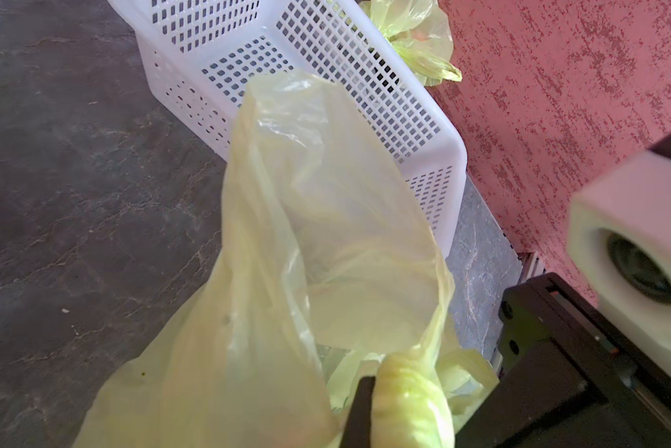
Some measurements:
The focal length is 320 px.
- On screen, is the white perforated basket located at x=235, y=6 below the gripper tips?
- no
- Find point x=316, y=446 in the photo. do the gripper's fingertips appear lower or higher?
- higher
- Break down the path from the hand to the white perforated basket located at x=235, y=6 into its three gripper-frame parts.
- left 15.6 cm, up 11.2 cm and forward 34.9 cm
